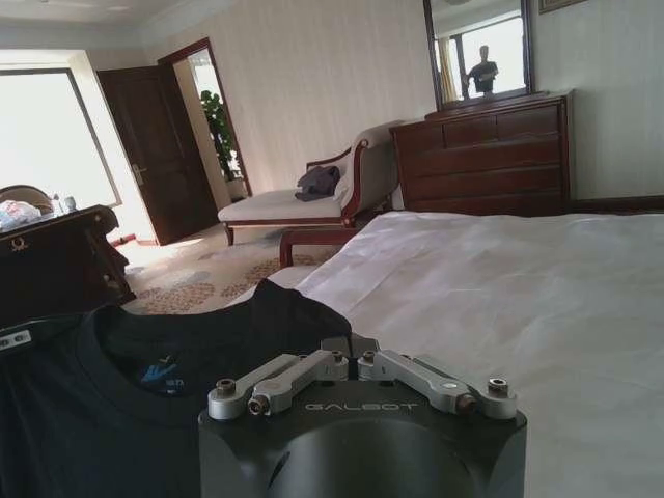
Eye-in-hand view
In camera coordinates, pixel <481, 342> has a depth of 0.76m.
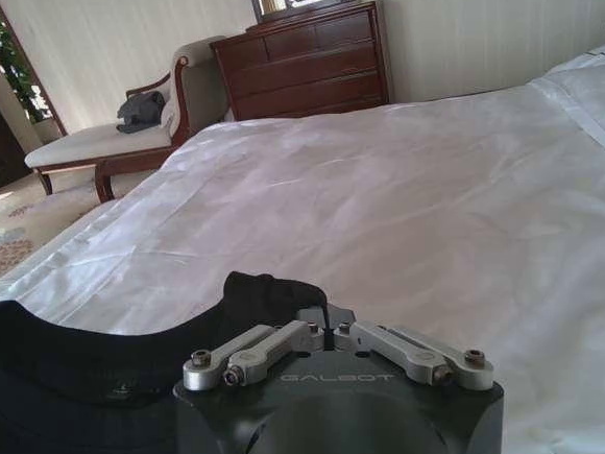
In camera coordinates, pixel <171, 234> has a depth of 0.82m.
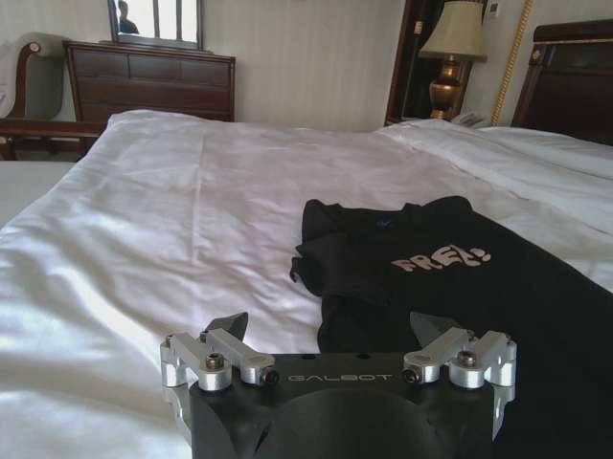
In camera coordinates, pixel <322, 90> has a depth of 3.59m.
